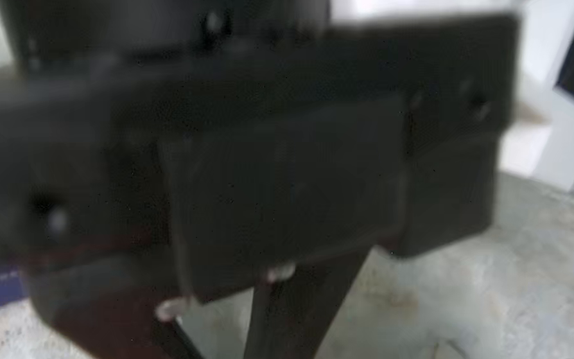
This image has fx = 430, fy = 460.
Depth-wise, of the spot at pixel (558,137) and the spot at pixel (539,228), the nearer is the spot at pixel (558,137).
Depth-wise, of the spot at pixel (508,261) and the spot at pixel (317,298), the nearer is the spot at pixel (317,298).
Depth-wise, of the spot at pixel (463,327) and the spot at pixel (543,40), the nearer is the spot at pixel (543,40).
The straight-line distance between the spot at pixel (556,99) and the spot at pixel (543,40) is 1.4 cm.
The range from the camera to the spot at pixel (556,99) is 11.0 cm.
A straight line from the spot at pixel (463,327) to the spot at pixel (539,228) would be 7.4 cm long.
